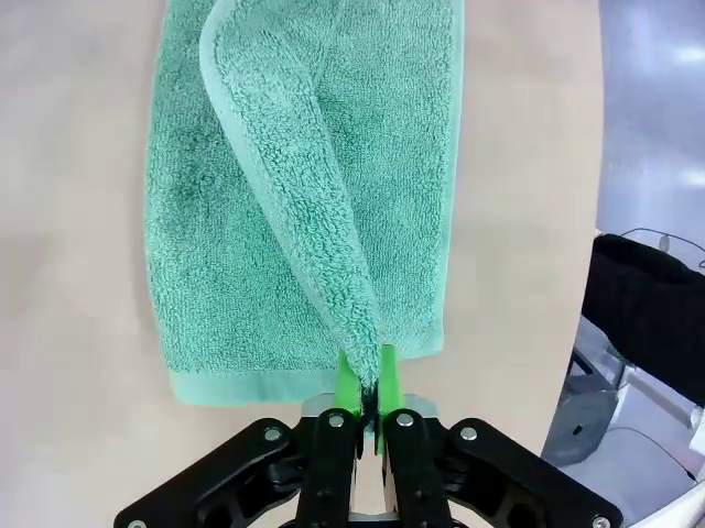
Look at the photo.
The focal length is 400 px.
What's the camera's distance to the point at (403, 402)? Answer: Its depth is about 11.9 centimeters.
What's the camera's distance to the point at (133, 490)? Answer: Its depth is about 24.0 centimeters.
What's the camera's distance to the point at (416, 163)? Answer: Its depth is about 20.8 centimeters.
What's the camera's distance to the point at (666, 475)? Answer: Its depth is about 172.2 centimeters.
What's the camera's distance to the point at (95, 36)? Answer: Its depth is about 16.4 centimeters.
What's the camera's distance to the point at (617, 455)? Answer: Its depth is about 161.1 centimeters.
